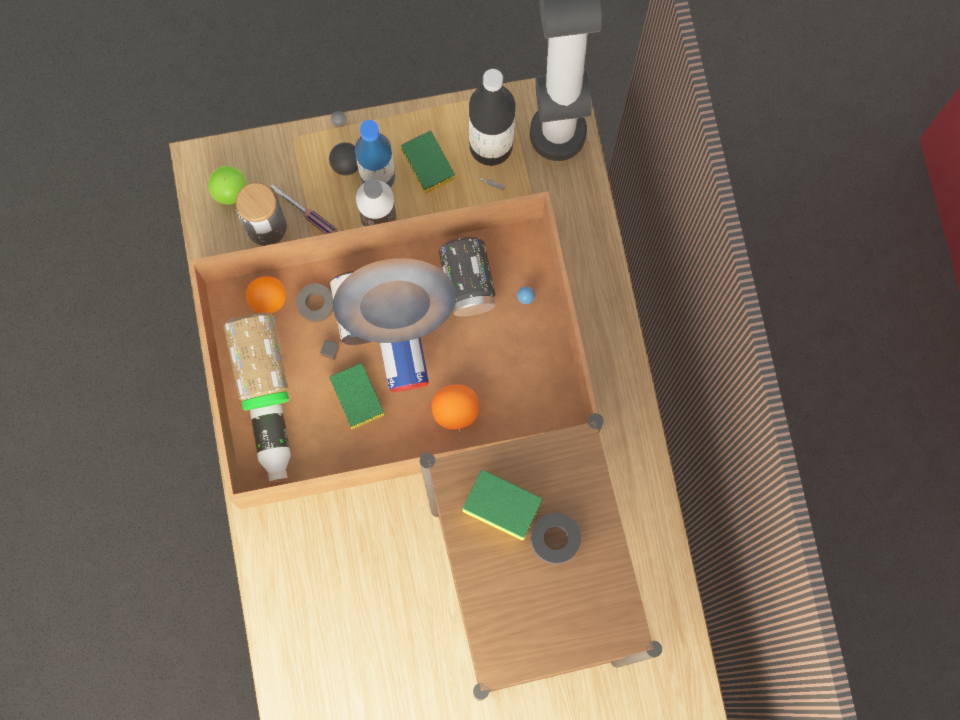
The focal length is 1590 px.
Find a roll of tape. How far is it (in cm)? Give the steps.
Pixel: (307, 294)
Endpoints: (314, 284), (314, 321)
Size in pixels = 321 - 284 = 37 px
Real size ≈ 6.3 cm
Distance from the camera = focal length × real size / size in pixels = 1590 × 6.3 / 37 = 270.7 cm
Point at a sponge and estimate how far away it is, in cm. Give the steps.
Pixel: (356, 395)
Endpoints: (345, 369), (368, 421)
Size in pixels = √((368 - 345)² + (421 - 369)²) = 57 px
Real size ≈ 9.6 cm
Distance from the camera = focal length × real size / size in pixels = 1590 × 9.6 / 57 = 267.8 cm
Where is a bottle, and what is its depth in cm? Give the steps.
Pixel: (271, 441)
Endpoints: (265, 407), (278, 481)
Size in pixels = √((278 - 265)² + (481 - 407)²) = 75 px
Real size ≈ 12.3 cm
Distance from the camera = focal length × real size / size in pixels = 1590 × 12.3 / 75 = 260.8 cm
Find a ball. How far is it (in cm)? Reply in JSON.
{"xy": [526, 295], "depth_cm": 267.2}
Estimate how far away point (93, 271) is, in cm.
352.7
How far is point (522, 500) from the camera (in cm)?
205.2
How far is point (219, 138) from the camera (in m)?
2.764
